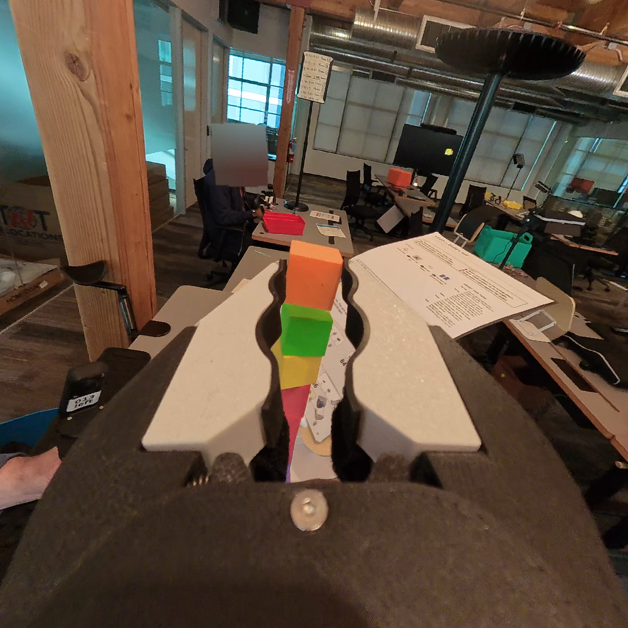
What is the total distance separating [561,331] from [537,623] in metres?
2.407

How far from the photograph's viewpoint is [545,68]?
0.851 m

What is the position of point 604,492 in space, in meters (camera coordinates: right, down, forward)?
(1.557, 0.947, 1.760)

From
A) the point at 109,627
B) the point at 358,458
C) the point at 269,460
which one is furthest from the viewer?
the point at 358,458

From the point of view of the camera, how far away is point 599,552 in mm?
51

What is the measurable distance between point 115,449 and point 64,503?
0.40 inches

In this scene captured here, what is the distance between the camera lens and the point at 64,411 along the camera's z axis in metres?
0.457

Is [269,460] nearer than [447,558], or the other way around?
[447,558]

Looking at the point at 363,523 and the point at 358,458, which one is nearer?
the point at 363,523

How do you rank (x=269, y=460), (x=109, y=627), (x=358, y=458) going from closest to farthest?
(x=109, y=627) < (x=269, y=460) < (x=358, y=458)

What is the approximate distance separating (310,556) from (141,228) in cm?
110.4

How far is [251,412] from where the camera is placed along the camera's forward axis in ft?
0.230

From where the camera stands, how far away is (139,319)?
3.557ft

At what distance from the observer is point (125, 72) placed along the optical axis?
0.738 m

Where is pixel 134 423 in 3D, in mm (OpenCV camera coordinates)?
(-38, 23, 68)

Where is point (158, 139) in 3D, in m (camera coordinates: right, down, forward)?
(-1.856, -2.082, 3.585)

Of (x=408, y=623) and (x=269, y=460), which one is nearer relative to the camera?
(x=408, y=623)

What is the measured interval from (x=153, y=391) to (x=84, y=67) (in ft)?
3.067

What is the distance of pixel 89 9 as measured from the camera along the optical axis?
0.601m

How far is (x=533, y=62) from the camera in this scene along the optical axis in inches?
32.16

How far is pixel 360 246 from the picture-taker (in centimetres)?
487.0

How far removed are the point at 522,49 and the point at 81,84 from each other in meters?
1.088

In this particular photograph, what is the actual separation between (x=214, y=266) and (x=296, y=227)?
149.8 cm
